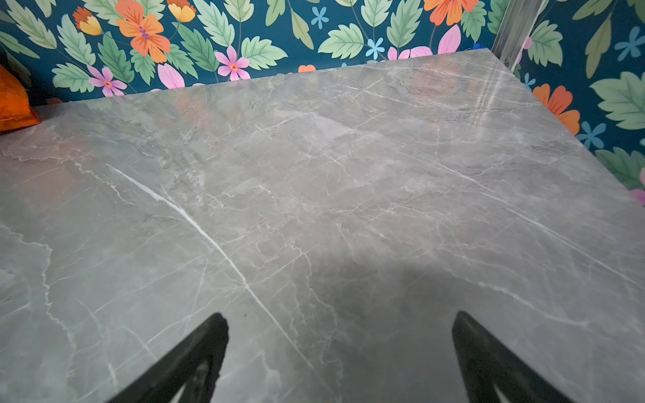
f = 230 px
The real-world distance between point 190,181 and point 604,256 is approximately 37.4 centimetres.
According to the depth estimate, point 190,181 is 25.2 centimetres from the camera.
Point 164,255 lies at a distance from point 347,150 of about 20.0 centimetres.
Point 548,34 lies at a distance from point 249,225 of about 46.8 centimetres.
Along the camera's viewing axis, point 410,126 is 26.9 centimetres out.
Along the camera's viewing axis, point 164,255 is 20.0 centimetres out.
